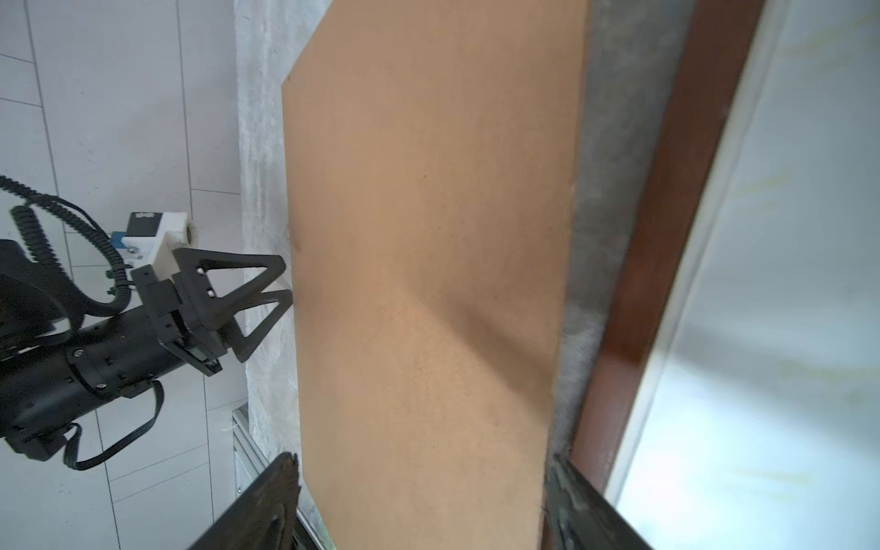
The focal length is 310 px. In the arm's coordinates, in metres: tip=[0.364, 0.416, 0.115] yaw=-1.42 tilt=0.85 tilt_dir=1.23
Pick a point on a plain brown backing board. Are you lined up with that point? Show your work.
Plain brown backing board: at (429, 239)
Spot straight below the gripper: (511, 409)
Error right in the picture ≈ -0.041 m
Error up in the picture ≈ 0.070 m
Picture right, in the arm's axes = (cos(yaw), sin(yaw)) = (cos(-1.42), sin(-1.42)) = (0.150, -0.989)
Picture up, in the arm's axes = (-sin(yaw), cos(yaw)) = (0.989, 0.150)
Move = error right × picture right + error up × picture up = -0.041 × (0.150, -0.989) + 0.070 × (0.989, 0.150) = (0.063, 0.051) m
New position = tip + move = (0.364, 0.416) + (0.063, 0.051) = (0.427, 0.467) m
Distance to move = √(0.063² + 0.051²) = 0.081 m
Lined up (within 0.02 m)? 0.081 ≥ 0.02, so no
